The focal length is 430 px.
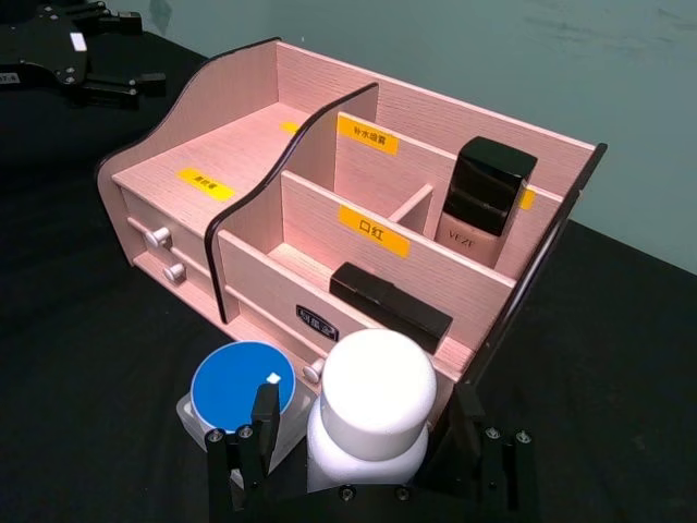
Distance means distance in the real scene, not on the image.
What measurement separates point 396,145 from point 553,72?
0.215 meters

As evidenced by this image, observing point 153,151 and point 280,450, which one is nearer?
point 280,450

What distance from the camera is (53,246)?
361 mm

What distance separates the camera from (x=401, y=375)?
0.125m

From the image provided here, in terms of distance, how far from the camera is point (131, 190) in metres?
0.292

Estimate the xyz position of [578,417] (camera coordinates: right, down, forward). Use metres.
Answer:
(0.152, 0.102, 0.278)

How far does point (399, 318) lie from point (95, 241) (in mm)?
280

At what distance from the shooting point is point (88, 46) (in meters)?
0.702

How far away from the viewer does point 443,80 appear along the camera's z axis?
1.525ft

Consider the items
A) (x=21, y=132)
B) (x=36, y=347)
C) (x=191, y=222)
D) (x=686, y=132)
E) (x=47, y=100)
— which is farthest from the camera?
(x=47, y=100)

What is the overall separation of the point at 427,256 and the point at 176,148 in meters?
0.216

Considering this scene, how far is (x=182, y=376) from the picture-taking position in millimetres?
281

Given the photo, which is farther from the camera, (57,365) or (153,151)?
(153,151)

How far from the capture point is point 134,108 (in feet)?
1.130

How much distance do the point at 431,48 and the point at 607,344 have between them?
0.338m

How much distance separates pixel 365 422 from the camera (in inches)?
4.57

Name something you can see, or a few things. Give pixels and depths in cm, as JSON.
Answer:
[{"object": "blue lid", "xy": [241, 382], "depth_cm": 22.3}, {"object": "black-capped bottle", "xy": [485, 202], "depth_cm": 23.3}, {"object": "tiered storage box", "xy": [219, 130], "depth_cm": 35.7}, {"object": "flat black stick", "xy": [387, 306], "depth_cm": 25.3}, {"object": "round white cap", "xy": [376, 382], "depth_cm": 12.3}]

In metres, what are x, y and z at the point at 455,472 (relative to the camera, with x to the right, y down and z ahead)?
(0.064, 0.122, 0.248)
